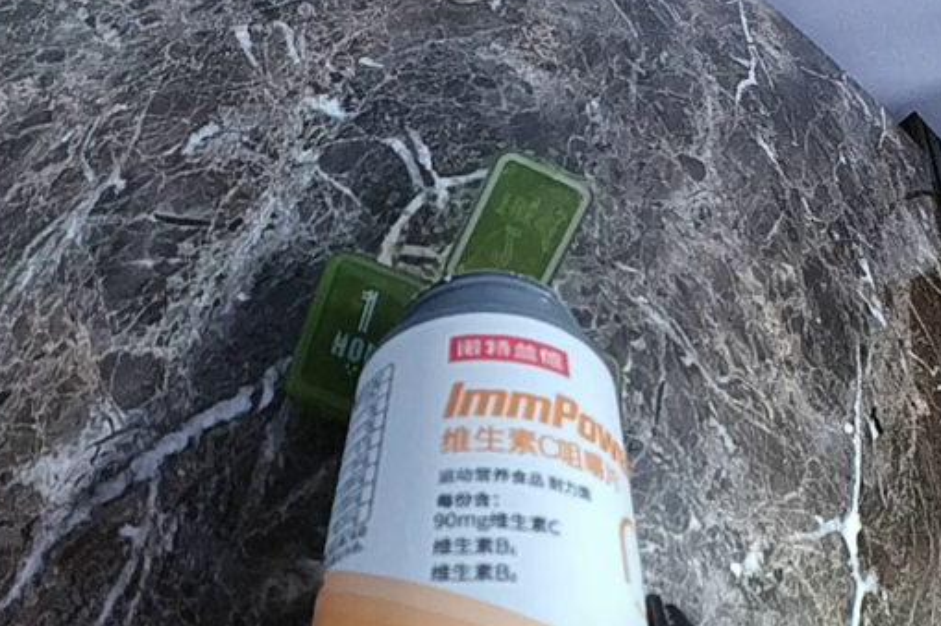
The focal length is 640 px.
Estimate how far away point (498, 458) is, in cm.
8.6
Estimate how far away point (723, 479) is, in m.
0.206
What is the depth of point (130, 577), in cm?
12.5
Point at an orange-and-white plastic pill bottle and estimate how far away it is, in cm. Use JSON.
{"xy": [481, 619], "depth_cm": 6.8}
